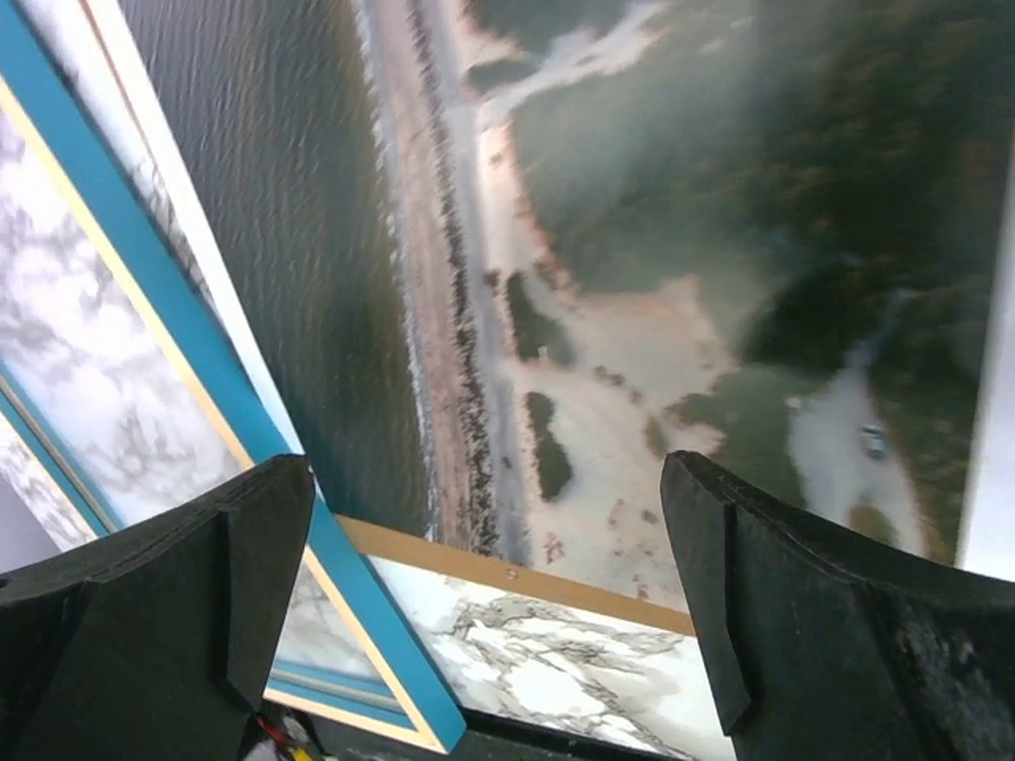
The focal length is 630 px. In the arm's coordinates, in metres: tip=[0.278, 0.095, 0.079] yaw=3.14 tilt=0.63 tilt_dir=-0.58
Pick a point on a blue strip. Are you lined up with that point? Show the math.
Blue strip: pixel (224, 379)
Going straight down, the gripper lands at: (594, 358)
Error right in the picture ≈ -0.190 m
Error up in the picture ≈ -0.060 m
Picture right, in the arm's axes = (cos(yaw), sin(yaw)) = (cos(3.14), sin(3.14)) = (-1.000, 0.002)
Picture up, in the arm's axes = (-sin(yaw), cos(yaw)) = (-0.002, -1.000)
Move = error right × picture right + error up × picture up = -0.190 × (-1.000, 0.002) + (-0.060) × (-0.002, -1.000) = (0.190, 0.060) m
New position = tip + move = (0.278, 0.095) + (0.190, 0.060) = (0.468, 0.155) m
Distance to move = √(0.190² + 0.060²) = 0.199 m
Lined up (within 0.02 m)? 0.199 ≥ 0.02, so no
